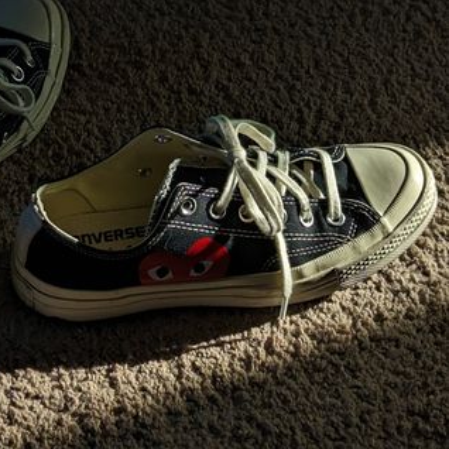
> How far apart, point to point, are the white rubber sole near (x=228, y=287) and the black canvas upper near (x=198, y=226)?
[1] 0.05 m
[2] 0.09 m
1
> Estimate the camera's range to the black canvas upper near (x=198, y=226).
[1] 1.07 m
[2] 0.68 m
1
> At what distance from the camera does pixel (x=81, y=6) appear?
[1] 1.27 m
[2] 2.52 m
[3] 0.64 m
1
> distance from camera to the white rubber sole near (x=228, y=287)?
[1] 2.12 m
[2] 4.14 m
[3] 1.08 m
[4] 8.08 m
3
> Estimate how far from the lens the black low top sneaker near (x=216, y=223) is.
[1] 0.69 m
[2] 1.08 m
2
